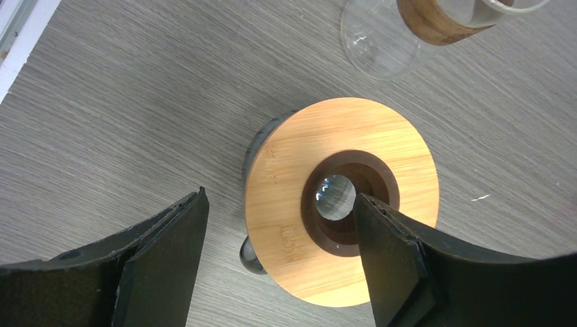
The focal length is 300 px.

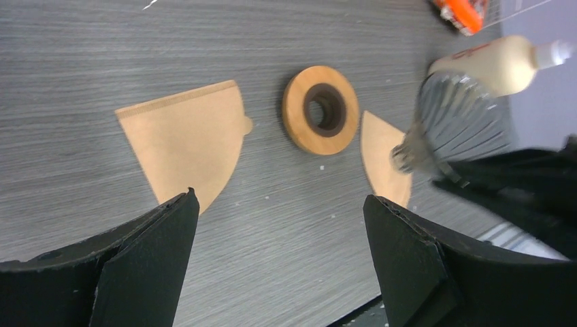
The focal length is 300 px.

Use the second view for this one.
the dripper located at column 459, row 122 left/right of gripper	Right
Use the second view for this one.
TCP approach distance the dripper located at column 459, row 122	9.4 cm
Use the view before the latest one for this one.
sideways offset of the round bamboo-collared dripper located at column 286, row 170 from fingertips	Right 0.2 cm
